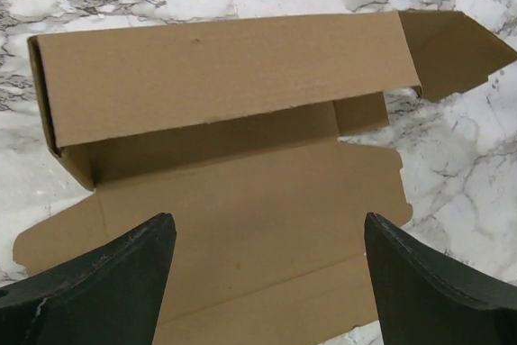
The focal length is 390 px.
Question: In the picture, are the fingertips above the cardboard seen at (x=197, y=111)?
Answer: no

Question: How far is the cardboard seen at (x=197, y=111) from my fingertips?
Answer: 0.058 meters

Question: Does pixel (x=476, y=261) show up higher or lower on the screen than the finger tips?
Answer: lower

